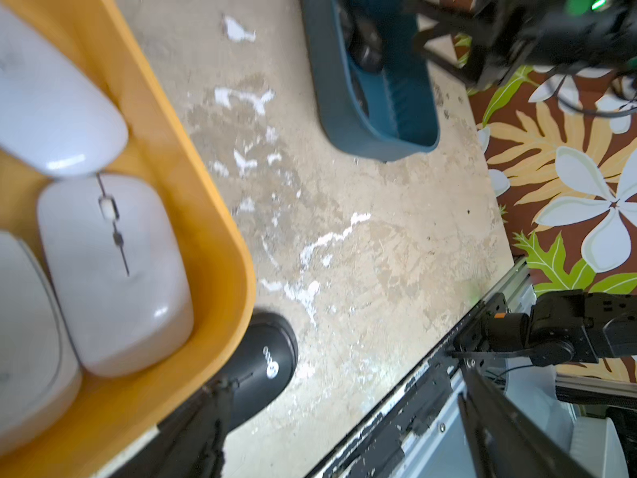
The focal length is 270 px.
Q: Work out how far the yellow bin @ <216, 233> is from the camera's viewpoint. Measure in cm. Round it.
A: 16 centimeters
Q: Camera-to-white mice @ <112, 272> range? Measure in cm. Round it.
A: 15 centimeters
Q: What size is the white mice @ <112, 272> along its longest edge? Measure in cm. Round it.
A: 11 centimeters
